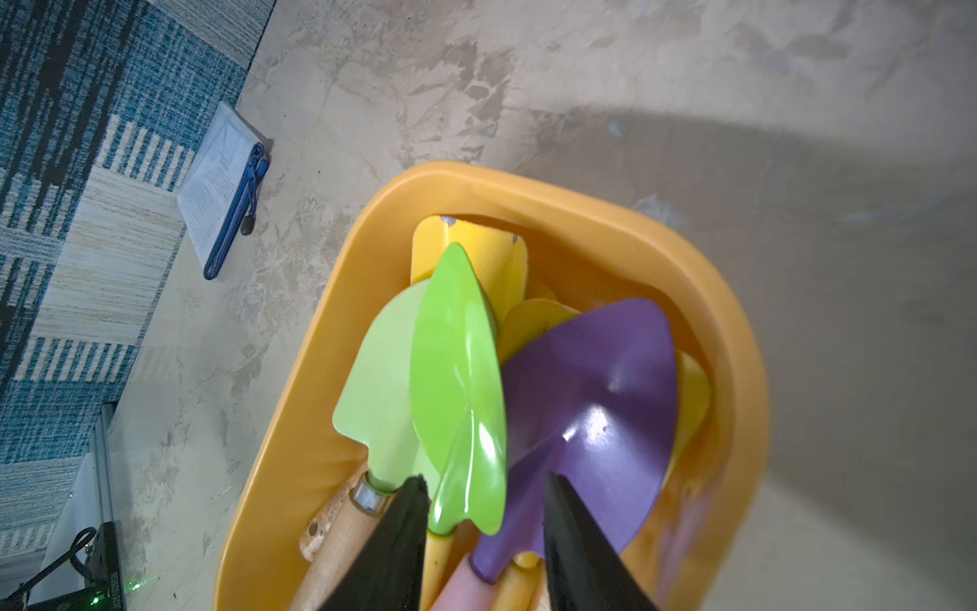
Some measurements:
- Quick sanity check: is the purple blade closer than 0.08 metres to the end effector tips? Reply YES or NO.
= YES
